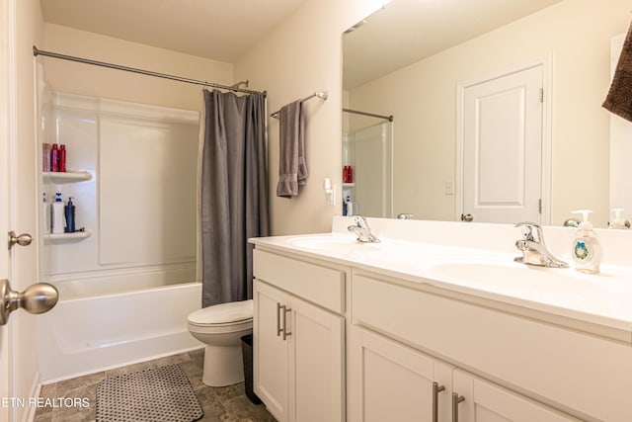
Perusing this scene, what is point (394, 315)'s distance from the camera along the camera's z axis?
0.94 m

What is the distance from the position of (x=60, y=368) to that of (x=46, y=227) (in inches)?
37.6

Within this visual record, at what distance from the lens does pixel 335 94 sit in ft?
6.51

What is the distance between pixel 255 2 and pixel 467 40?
1.50 m

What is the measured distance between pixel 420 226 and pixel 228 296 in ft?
4.94

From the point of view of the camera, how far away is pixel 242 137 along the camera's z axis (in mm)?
2490

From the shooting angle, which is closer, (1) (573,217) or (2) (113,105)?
(1) (573,217)

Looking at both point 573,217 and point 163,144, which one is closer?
point 573,217

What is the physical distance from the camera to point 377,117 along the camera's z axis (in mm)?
1801

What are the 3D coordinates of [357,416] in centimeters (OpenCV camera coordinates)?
(13, 64, 107)

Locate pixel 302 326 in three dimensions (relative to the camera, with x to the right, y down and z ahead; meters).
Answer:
(-0.05, 0.45, 1.33)

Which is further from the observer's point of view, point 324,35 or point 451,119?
point 324,35

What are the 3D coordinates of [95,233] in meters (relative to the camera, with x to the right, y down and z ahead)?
(-1.76, 0.18, 2.74)

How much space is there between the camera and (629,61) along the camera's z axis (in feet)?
3.10

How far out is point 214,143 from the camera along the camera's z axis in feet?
7.90

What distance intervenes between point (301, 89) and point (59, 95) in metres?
1.82

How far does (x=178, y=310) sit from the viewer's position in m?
2.44

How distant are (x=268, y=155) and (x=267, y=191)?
283mm

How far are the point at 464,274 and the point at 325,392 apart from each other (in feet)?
2.05

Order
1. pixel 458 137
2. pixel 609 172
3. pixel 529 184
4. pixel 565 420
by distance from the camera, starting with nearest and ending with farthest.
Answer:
pixel 565 420, pixel 609 172, pixel 529 184, pixel 458 137

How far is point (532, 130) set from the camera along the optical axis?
1.17 meters

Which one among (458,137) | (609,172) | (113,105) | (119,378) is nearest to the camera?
(609,172)

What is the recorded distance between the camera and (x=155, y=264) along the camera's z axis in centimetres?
300
